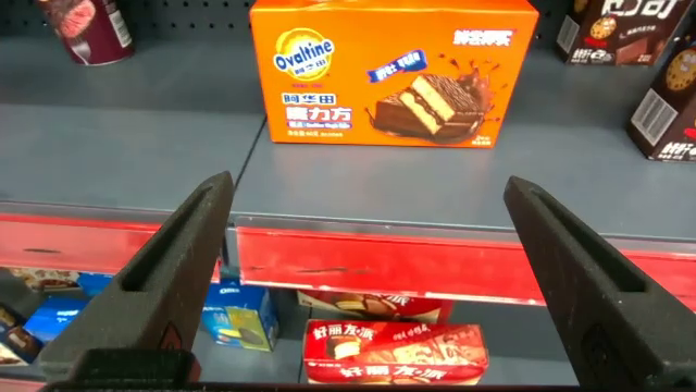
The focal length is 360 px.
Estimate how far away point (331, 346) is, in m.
0.443
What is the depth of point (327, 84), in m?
0.225
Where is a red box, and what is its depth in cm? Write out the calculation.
Position in the image: (392, 348)
Opposite edges: (302, 351), (487, 353)
Size in pixels = √((487 − 302)² + (353 − 351)²) = 185 px
Real size ≈ 22.7 cm
Depth = focal length × real size ÷ size in pixels = 360 × 22.7 ÷ 185 = 44.2 cm
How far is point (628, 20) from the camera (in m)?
0.325
